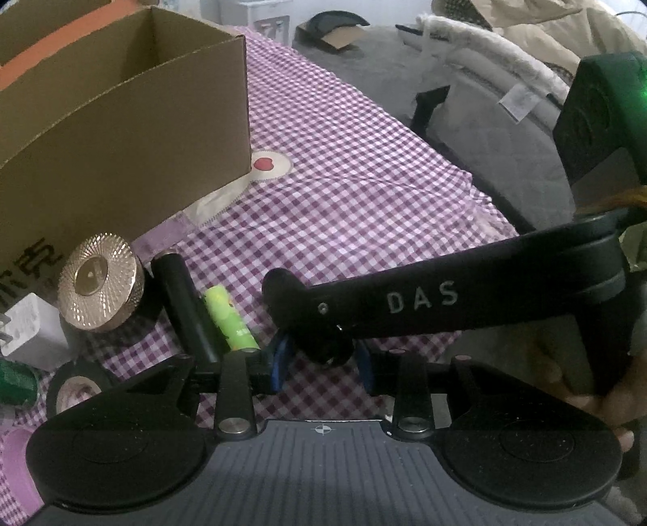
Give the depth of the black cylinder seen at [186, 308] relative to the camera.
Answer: Estimated at 14.6 cm.
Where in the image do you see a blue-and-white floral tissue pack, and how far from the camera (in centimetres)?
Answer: I can't tell, because I don't see any blue-and-white floral tissue pack.
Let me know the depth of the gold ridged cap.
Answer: 12.2 cm from the camera.
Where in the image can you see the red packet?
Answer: I'd need a view that shows the red packet, and this one doesn't.
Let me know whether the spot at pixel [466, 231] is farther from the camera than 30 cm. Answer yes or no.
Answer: no
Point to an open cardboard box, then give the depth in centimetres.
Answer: [121, 121], 11.3 cm
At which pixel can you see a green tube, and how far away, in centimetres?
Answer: [229, 320], 14.5 cm
